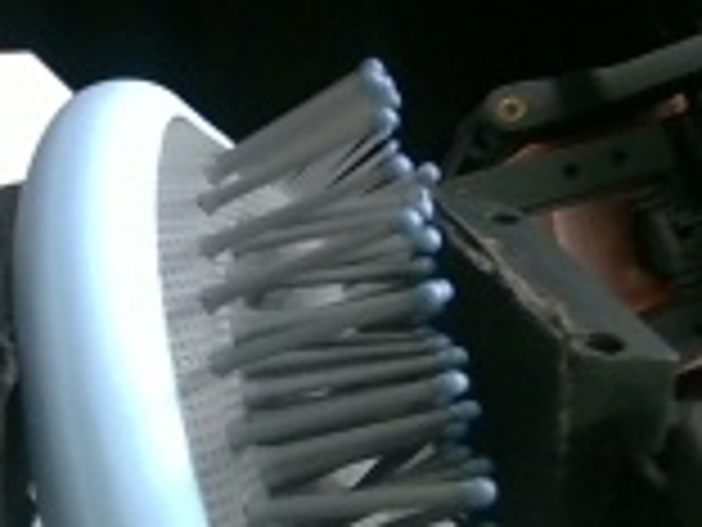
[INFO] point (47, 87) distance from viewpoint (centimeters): 59.9
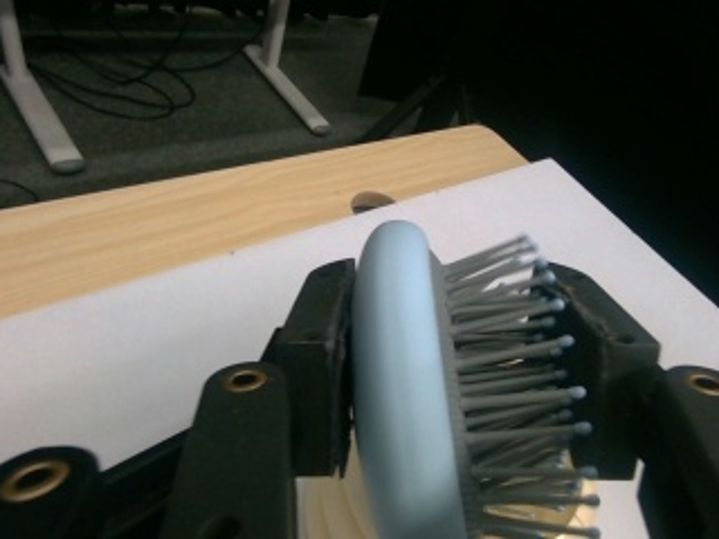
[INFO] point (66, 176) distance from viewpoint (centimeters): 121.8
